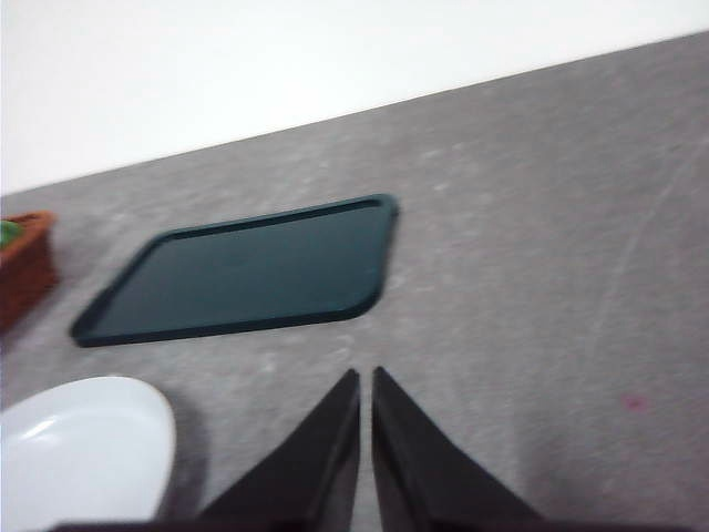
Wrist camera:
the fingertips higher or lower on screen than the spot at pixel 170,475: higher
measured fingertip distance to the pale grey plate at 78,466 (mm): 250
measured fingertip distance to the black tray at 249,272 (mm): 311
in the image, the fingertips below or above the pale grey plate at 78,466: above
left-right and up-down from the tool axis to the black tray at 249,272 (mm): left: 96, then down: 85
